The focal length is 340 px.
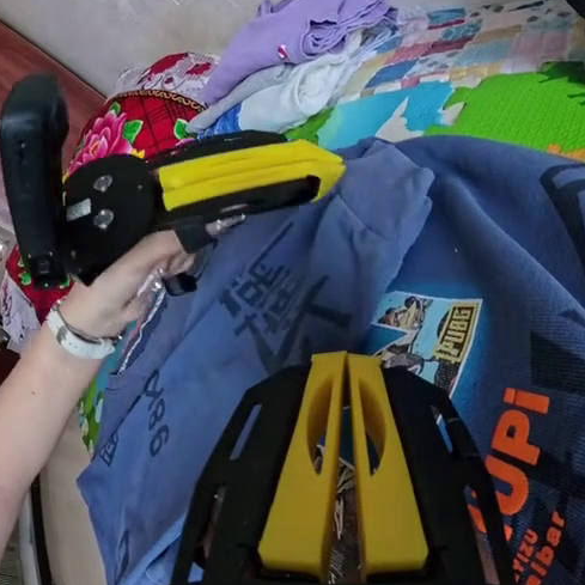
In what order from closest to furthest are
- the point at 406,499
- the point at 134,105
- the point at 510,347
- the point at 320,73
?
the point at 406,499 < the point at 510,347 < the point at 320,73 < the point at 134,105

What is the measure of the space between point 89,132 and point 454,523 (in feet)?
4.172

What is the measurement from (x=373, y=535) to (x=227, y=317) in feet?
0.907

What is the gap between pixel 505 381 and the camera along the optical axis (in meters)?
0.125

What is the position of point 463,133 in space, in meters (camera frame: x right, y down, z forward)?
(0.151, -0.155, 0.275)

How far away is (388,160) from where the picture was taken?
24.6 centimetres

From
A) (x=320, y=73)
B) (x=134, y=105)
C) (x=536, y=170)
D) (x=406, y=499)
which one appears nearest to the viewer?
(x=406, y=499)

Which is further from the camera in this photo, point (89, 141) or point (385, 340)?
point (89, 141)

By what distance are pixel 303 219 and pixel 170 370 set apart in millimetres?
209

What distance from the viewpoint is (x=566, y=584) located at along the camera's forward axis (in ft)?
0.188

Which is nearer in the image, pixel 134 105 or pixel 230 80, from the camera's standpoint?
pixel 230 80

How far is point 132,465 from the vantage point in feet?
1.062

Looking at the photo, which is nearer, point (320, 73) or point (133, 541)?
point (133, 541)

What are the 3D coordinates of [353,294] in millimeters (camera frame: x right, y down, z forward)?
(40, 1, 223)

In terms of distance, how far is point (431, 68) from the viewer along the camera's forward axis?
0.405 metres

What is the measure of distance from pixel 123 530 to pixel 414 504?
0.352m

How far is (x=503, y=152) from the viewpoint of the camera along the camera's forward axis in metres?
0.189

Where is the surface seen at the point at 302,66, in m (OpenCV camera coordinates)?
(0.004, -0.354, 0.475)

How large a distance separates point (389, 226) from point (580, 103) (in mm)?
219

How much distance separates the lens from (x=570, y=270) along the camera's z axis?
0.134 meters

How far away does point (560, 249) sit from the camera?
0.141m

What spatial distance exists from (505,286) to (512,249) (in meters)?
0.020

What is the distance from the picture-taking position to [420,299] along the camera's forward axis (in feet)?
0.644
